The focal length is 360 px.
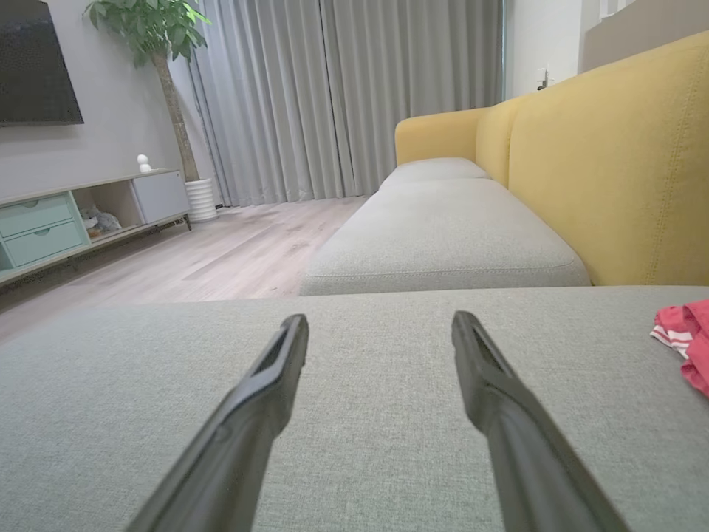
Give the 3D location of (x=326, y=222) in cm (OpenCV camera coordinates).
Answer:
(-20.5, -32.8, 278.8)

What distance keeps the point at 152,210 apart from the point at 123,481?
282.6 centimetres

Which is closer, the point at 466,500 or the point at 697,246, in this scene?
the point at 466,500

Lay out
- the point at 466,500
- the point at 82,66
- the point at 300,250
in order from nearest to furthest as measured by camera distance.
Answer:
the point at 466,500, the point at 300,250, the point at 82,66

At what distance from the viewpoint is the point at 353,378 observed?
293mm

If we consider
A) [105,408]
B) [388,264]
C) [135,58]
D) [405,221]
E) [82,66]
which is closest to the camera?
[105,408]

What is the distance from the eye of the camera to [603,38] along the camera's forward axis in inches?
51.55

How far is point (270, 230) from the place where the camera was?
2.71 metres

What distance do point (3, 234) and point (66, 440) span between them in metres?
2.06

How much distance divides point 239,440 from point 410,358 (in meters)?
0.26

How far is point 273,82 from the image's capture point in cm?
362.0

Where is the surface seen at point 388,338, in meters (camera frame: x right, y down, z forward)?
(0.033, 0.070, 0.344)

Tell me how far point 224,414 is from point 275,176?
403.3 cm

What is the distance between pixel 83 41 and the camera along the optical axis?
8.635 feet

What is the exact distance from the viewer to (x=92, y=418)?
0.30 metres

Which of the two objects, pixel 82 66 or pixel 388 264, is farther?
pixel 82 66

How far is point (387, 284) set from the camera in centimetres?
65.8

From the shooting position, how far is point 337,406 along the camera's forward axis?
26.6 centimetres

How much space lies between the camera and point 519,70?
2.59 metres

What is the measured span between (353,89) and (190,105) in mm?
1621

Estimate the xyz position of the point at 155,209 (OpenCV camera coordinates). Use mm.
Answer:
(-1431, -403, 2723)

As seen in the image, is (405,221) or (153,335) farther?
(405,221)

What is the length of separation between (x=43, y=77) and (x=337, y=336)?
9.474 ft
